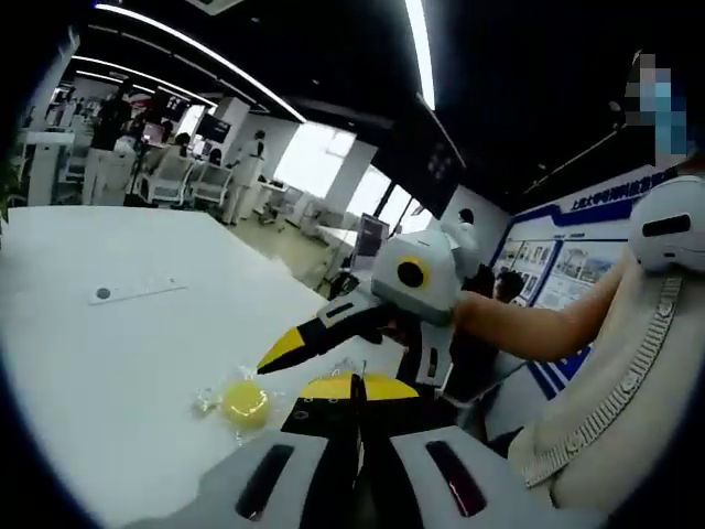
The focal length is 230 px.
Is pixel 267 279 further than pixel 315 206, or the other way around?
pixel 315 206

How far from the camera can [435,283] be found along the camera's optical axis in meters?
0.17

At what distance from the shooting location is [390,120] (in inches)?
139.19

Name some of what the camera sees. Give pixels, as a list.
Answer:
- white desk [121,354]

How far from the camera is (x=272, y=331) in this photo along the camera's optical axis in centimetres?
54.9

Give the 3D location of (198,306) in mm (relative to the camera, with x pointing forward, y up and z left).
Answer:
(466, -102, 383)

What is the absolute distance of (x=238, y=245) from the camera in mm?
927

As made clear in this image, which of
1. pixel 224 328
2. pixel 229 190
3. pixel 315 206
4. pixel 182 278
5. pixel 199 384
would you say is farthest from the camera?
pixel 315 206

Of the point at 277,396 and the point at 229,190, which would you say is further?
the point at 229,190

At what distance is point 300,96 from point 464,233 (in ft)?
16.99

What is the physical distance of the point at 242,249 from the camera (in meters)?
0.91

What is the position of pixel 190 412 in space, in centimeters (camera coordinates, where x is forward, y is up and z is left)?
(23.4, -22.6, 25.5)

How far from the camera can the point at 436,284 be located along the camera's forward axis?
168 millimetres

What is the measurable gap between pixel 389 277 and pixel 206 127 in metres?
3.87

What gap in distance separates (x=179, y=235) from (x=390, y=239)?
0.89m

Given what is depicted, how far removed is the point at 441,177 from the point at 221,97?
6.88 meters

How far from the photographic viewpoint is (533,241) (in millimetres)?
2501

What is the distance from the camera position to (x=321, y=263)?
12.382ft
